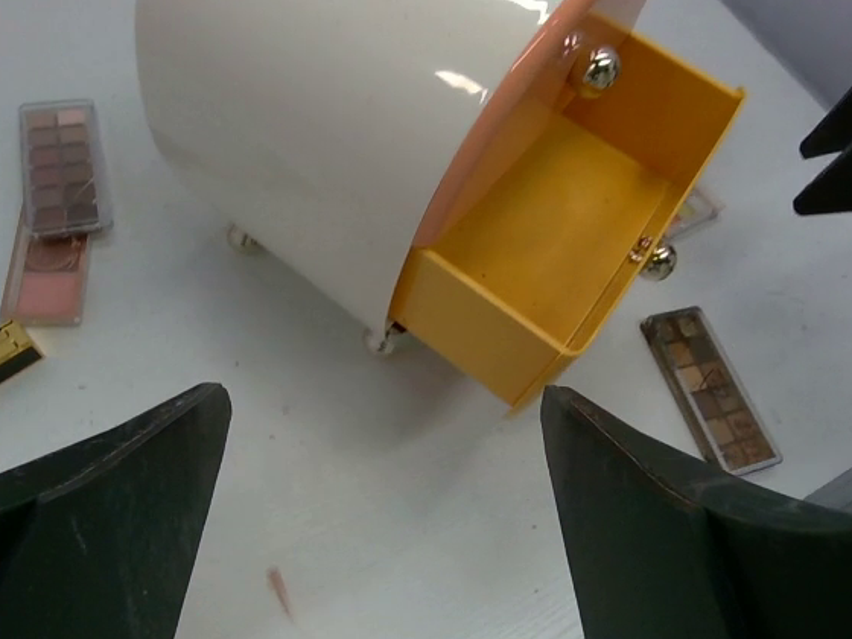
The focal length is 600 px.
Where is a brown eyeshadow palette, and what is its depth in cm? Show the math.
Position in the image: (714, 403)
Edge pixels: (664, 314), (749, 470)
Apparent span = sqrt((749 - 664)^2 + (470 - 314)^2) = 178 px
Real span ≈ 12.8 cm
Depth = focal length * real span / apparent span = 600 * 12.8 / 178 = 43.1 cm
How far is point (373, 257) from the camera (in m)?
0.267
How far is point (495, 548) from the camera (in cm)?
37.1
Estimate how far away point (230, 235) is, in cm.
43.4
